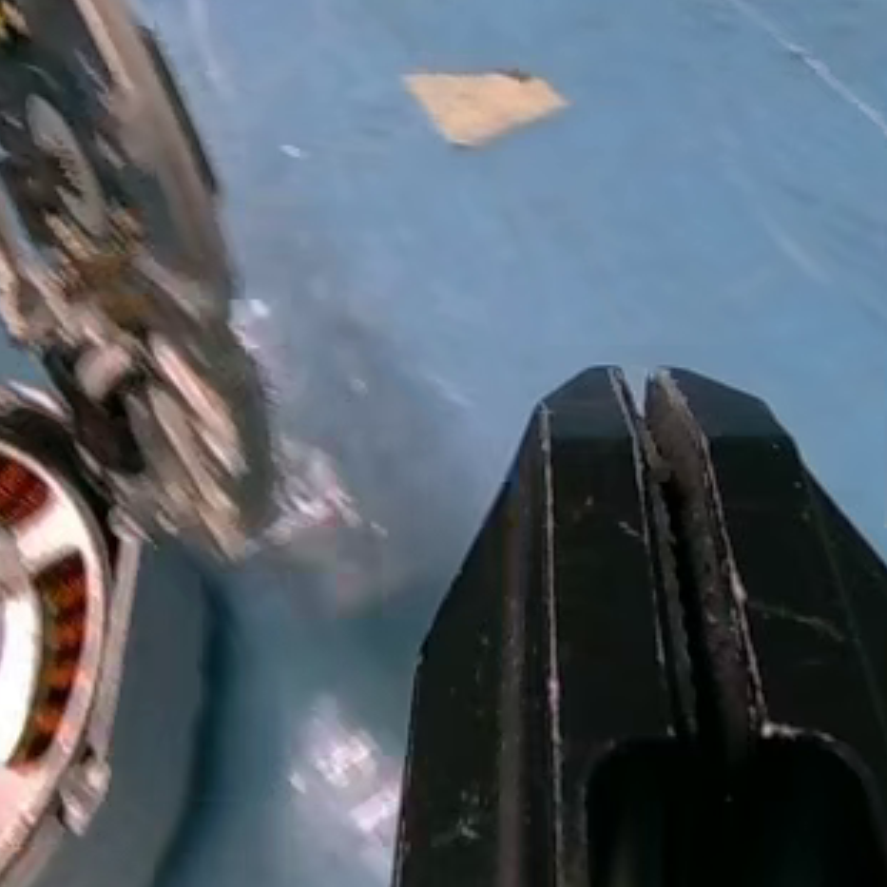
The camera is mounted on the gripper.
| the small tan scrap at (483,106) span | 3.0 centimetres |
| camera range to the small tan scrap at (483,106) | 23.3 centimetres |
